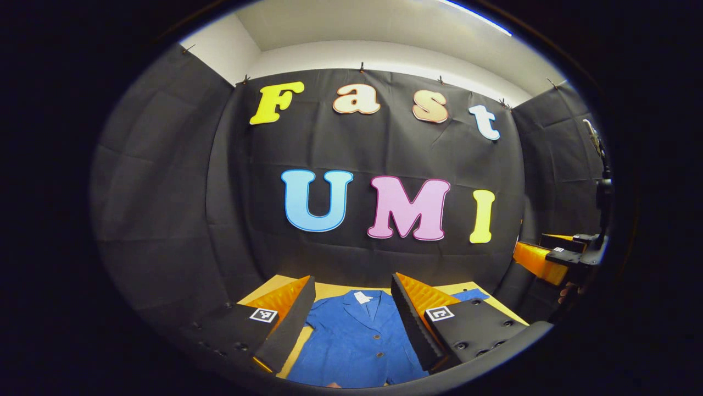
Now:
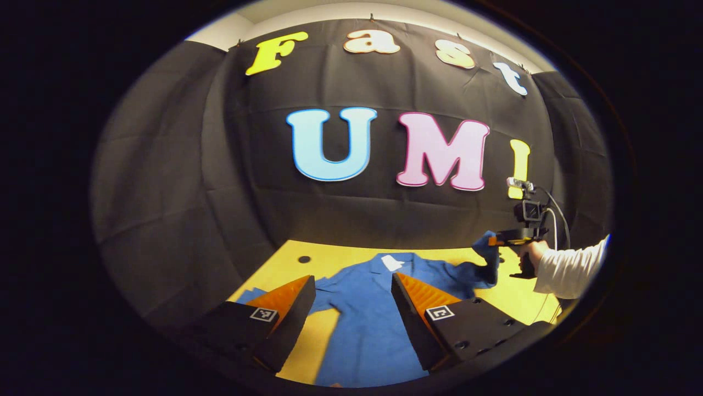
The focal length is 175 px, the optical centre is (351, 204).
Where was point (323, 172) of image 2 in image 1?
[308, 224]
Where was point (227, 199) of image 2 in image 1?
[226, 234]
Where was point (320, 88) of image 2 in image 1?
[310, 149]
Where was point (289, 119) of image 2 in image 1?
[283, 176]
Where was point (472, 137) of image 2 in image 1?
[433, 195]
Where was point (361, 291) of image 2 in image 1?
[333, 319]
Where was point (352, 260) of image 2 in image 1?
[328, 294]
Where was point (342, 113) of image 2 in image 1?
[326, 175]
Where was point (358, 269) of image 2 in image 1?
[332, 301]
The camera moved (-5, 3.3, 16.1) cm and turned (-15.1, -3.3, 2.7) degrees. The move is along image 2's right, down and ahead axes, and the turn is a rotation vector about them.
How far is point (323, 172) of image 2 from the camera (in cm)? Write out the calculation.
In image 1: (308, 224)
Lens distortion: small
With the camera's turn undone = (308, 224) rotated by (15.1, 3.3, -2.7) degrees = (318, 179)
Parallax in y = 179 - 172 = 7 px, too small to triangulate
Depth by eye ≈ 65.0 cm
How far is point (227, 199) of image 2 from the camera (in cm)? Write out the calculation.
In image 1: (226, 234)
Lens distortion: too large to triangulate
Depth by eye ≈ 70.9 cm
